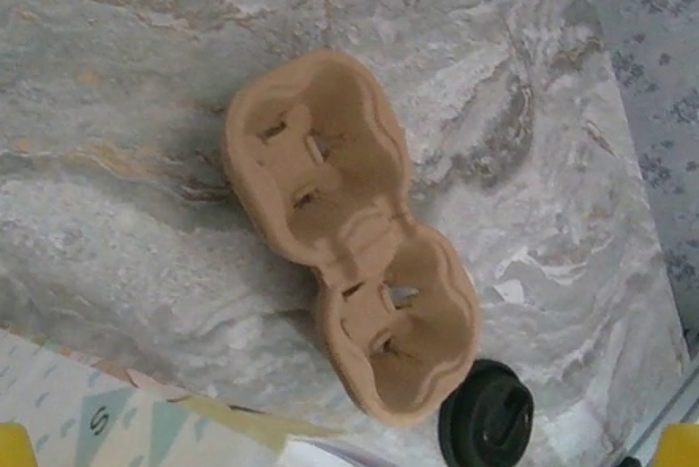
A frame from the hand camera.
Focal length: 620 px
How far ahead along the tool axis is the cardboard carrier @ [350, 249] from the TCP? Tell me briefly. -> 23.1 centimeters more.
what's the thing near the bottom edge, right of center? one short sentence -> It's a black plastic lid, like one for a coffee cup.
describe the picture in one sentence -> A tan molded-pulp two-cup carrier sits on a grey marbled surface with a black lid beside it and a patterned printed item at the lower left.
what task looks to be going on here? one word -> Sorting
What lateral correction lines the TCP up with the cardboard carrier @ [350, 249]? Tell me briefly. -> For the cardboard carrier @ [350, 249]: 0.5 centimeters to the right.
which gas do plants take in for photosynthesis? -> Carbon dioxide
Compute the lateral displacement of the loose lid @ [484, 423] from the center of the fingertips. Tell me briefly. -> That's 10.3 centimeters to the right.
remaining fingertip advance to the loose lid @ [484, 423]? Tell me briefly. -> Approx. 27.1 centimeters.
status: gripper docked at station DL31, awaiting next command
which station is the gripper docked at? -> It's docked at station DL31.
